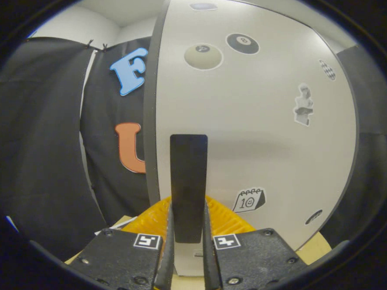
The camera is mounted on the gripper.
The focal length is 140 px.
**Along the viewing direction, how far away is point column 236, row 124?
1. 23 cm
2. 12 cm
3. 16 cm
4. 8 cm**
3

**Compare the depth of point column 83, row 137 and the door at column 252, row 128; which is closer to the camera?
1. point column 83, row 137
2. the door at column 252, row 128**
2

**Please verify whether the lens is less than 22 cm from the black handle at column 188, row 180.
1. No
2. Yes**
2

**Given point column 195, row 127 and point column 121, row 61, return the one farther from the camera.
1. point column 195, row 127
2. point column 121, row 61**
2

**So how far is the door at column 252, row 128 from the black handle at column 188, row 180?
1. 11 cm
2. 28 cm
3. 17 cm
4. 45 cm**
1

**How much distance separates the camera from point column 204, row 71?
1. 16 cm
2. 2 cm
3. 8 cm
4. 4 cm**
1

